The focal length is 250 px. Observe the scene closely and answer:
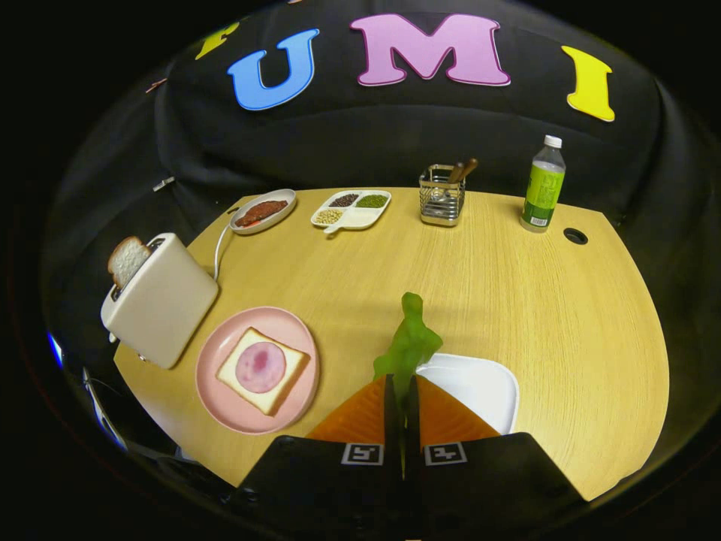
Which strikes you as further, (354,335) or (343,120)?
(343,120)

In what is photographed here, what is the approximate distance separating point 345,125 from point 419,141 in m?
0.200

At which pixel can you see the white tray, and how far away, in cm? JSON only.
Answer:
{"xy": [484, 388], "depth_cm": 20.8}

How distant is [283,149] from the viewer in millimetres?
645

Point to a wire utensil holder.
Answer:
(441,196)

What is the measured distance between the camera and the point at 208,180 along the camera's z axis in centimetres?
81.6

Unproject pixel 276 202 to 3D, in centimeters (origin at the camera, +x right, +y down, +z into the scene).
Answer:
(-23.4, -21.0, 62.4)

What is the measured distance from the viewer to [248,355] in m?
0.277

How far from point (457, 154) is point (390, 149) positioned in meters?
0.172

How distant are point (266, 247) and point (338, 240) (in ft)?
0.535

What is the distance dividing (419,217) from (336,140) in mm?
354

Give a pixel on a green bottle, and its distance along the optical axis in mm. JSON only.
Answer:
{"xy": [543, 185], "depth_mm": 309}

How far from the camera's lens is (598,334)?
8.02 inches

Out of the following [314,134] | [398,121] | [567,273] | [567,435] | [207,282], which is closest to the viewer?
[567,435]

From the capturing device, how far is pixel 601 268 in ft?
0.922

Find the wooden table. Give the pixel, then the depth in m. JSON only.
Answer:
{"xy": [519, 300], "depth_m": 0.285}

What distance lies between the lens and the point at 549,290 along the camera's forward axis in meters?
0.283

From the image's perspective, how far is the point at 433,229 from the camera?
442 mm

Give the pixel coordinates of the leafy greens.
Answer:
(409, 342)

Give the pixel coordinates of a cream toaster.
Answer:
(161, 300)

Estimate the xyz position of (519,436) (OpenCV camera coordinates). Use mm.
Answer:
(51, 67, 52)

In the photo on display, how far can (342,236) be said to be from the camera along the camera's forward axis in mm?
478

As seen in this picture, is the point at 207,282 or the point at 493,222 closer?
the point at 207,282
